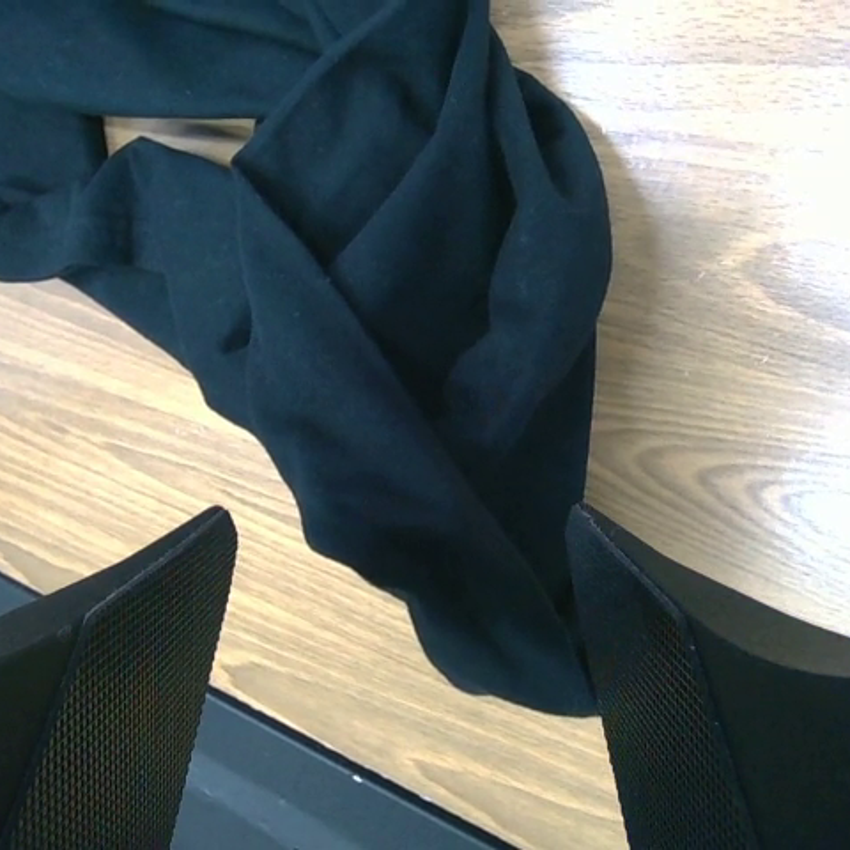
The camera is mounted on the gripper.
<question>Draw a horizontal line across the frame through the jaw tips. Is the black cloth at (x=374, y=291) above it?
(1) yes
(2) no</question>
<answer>1</answer>
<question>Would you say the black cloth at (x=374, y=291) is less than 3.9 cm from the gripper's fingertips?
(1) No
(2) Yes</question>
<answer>1</answer>
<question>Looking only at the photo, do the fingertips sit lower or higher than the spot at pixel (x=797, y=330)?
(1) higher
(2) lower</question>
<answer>2</answer>
